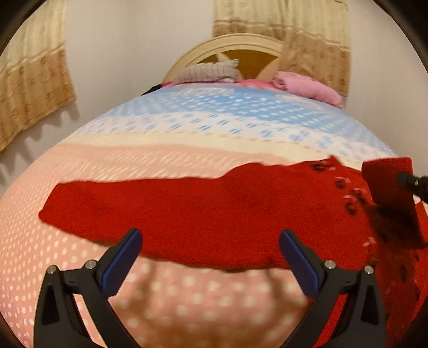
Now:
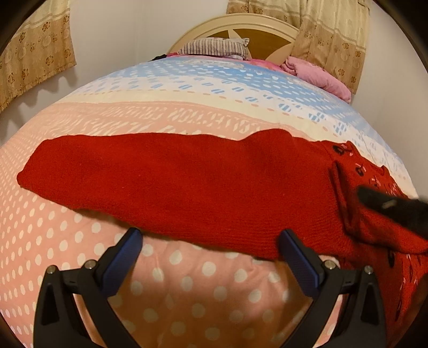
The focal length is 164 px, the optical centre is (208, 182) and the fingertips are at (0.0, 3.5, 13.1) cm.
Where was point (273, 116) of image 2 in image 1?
[254, 146]
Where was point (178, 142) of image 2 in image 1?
[169, 185]
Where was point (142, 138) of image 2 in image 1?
[140, 183]
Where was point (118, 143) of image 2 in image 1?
[121, 187]
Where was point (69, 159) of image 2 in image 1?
[82, 201]
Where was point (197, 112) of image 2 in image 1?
[184, 154]
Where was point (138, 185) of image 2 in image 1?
[141, 221]
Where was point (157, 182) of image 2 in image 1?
[156, 219]
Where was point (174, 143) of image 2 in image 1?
[166, 185]
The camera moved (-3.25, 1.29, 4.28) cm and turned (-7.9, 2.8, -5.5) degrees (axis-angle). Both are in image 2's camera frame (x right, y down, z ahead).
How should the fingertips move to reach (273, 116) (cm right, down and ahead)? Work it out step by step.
Match in image 1: (254, 146)
Lens distortion: too large to triangulate
Depth ≈ 26.2 cm
Right of the camera ≈ 11.7 cm
Down from the camera ≈ -11.9 cm
Offset = (right, down, depth) − fingertips = (11.7, -11.9, 26.2) − (0.0, 3.5, 13.1) = (11.7, -15.4, 13.1) cm
Would the fingertips close on that exact spot? no
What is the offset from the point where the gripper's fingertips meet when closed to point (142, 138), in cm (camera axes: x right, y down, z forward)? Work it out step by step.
Match in image 1: (140, 183)
Lens distortion: too large to triangulate
Depth ≈ 17.1 cm
Right of the camera ≈ -7.5 cm
Down from the camera ≈ -5.0 cm
Offset = (right, down, depth) − fingertips = (-7.5, -5.0, 17.1) − (0.0, 3.5, 13.1) = (-7.5, -8.5, 4.0) cm
Would the fingertips close on that exact spot? no
